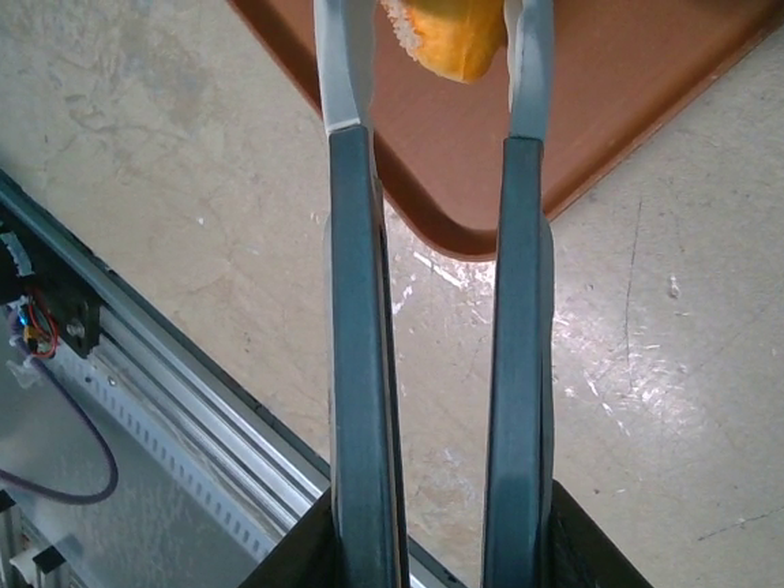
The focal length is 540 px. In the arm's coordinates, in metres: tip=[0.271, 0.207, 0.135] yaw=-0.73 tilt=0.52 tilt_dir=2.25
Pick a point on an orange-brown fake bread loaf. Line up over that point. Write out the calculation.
Orange-brown fake bread loaf: at (453, 37)
Where the gripper would land: (616, 292)
Gap right in the picture ~ -0.044 m
Gap up in the picture ~ 0.083 m
Picture right, in the arm's axes = (cos(yaw), sin(yaw)) = (cos(-0.73), sin(-0.73)) = (0.745, -0.667)
Picture up, in the arm's axes = (-sin(yaw), cos(yaw)) = (0.667, 0.745)
Move = gap right * picture right + gap up * picture up = -0.044 * (0.745, -0.667) + 0.083 * (0.667, 0.745) = (0.023, 0.091) m
Target = tip + move = (0.271, 0.207) + (0.023, 0.091) = (0.294, 0.298) m
Length of the move = sqrt(0.023**2 + 0.091**2) = 0.094 m
Already lined up (within 0.02 m)? 0.094 >= 0.02, so no
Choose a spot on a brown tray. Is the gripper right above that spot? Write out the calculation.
Brown tray: at (634, 60)
Where the gripper would land: (616, 292)
Gap right in the picture ~ -0.002 m
Gap up in the picture ~ 0.077 m
Picture right, in the arm's axes = (cos(yaw), sin(yaw)) = (cos(-0.73), sin(-0.73)) = (0.745, -0.667)
Picture up, in the arm's axes = (-sin(yaw), cos(yaw)) = (0.667, 0.745)
Move = gap right * picture right + gap up * picture up = -0.002 * (0.745, -0.667) + 0.077 * (0.667, 0.745) = (0.050, 0.059) m
Target = tip + move = (0.271, 0.207) + (0.050, 0.059) = (0.321, 0.266) m
Length of the move = sqrt(0.050**2 + 0.059**2) = 0.077 m
Lined up (within 0.02 m)? 0.077 >= 0.02, so no
